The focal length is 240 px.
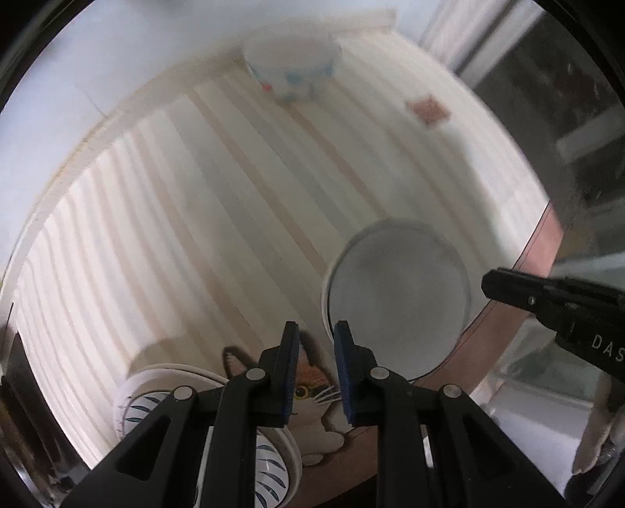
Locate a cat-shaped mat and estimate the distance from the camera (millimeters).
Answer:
(313, 391), 205 millimeters

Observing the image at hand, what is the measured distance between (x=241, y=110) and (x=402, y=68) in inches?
10.42

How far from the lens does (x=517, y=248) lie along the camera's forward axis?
24.3 cm

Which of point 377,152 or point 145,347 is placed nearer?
point 145,347

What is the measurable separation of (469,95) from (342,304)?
1.418 ft

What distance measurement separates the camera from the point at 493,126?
0.877 feet

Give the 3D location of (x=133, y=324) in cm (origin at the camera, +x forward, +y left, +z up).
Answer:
(19.5, 19.1, -6.3)

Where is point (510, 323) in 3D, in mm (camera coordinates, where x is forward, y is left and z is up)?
(230, -261, -77)

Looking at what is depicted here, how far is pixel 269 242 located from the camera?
0.714ft

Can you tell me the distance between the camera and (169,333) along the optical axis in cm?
19.9

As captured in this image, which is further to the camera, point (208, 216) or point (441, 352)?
point (208, 216)

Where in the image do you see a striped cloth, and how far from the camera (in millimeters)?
[215,195], 218 millimeters

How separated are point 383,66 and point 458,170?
0.201 meters

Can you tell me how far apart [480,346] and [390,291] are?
7.35 inches

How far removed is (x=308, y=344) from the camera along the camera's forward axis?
0.210 meters

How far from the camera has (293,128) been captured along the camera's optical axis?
0.766ft

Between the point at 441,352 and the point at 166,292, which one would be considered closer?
the point at 441,352

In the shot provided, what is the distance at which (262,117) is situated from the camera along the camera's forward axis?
23.2cm

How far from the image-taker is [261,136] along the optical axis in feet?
0.752
